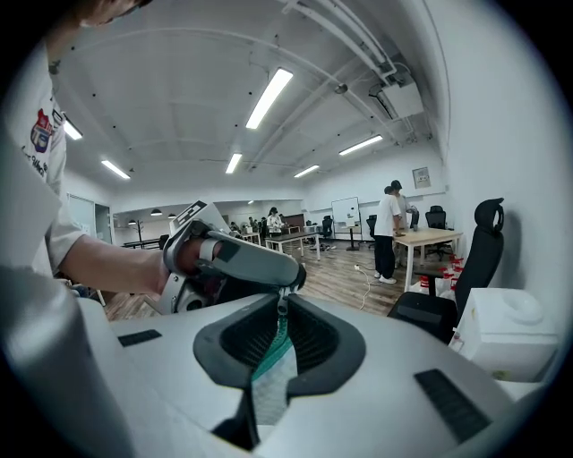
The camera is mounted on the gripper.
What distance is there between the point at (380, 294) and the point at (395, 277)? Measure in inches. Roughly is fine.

25 in

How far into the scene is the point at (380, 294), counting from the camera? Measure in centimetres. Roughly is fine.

159 cm

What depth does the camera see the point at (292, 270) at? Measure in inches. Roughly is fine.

4 in

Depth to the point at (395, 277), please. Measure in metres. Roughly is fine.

1.90 m

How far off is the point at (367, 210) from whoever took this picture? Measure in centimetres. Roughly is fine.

451 cm

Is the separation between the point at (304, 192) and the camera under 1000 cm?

yes

